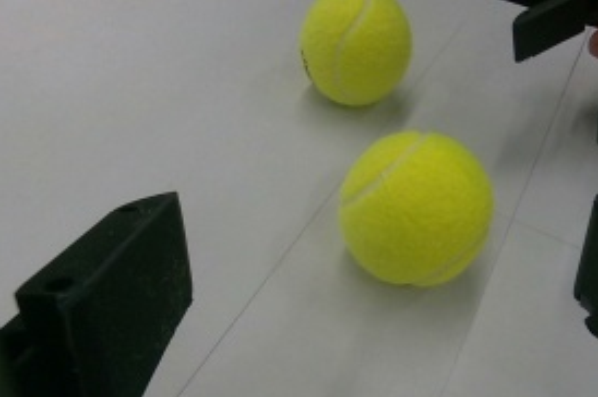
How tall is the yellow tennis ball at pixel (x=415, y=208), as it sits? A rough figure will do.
0.06 m

